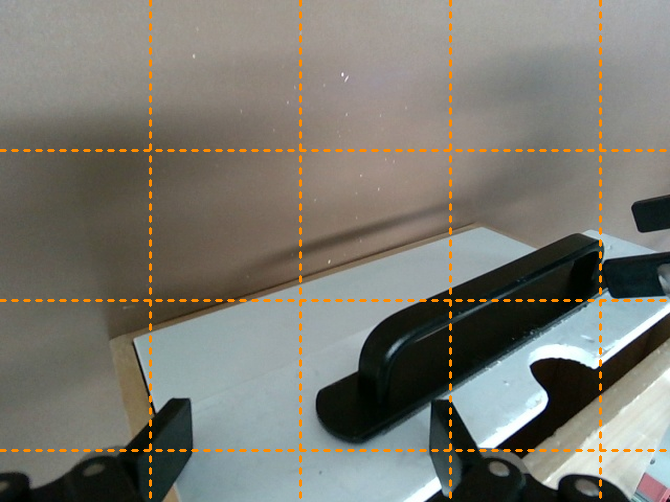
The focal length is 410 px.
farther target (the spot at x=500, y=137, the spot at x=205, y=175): The spot at x=500, y=137
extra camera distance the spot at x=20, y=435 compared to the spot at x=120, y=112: 33 millimetres
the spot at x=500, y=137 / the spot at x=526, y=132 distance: 40 millimetres
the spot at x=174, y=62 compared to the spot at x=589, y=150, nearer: The spot at x=174, y=62
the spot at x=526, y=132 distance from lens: 412 millimetres
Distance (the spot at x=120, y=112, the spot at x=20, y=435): 201 millimetres
